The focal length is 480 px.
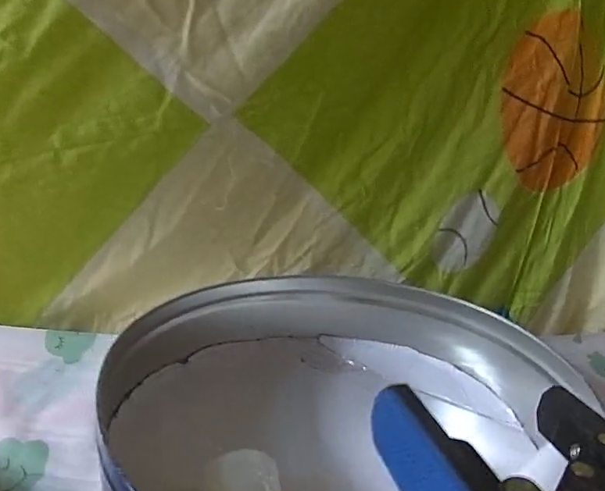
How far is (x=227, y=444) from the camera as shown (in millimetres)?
247

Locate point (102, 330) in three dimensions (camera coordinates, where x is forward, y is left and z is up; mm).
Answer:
(349, 156, -68)

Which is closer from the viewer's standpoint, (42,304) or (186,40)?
(186,40)

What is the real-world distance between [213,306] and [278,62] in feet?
0.546

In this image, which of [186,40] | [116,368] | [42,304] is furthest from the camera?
[42,304]

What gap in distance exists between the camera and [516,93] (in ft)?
1.178

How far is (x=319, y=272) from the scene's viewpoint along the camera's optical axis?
0.380 m

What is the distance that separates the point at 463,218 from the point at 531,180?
77 millimetres

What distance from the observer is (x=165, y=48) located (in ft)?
0.890

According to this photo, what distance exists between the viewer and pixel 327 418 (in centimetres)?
28.7

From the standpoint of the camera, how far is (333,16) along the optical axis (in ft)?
0.963

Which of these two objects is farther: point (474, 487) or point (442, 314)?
point (442, 314)

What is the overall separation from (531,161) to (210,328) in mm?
300

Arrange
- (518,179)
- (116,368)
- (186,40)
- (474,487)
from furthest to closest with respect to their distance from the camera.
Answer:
(518,179), (186,40), (116,368), (474,487)

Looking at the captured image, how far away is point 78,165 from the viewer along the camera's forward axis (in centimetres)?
28.5

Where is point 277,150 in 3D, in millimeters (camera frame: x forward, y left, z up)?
(331, 16, 66)

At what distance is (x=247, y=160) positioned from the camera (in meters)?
0.327

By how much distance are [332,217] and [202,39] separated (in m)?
0.163

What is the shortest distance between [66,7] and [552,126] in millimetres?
387

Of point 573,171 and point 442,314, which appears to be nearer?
point 442,314

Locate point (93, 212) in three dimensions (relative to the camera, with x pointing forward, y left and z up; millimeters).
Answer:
(306, 143, 23)

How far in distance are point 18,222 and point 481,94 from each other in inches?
14.45

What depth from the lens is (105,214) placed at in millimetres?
309
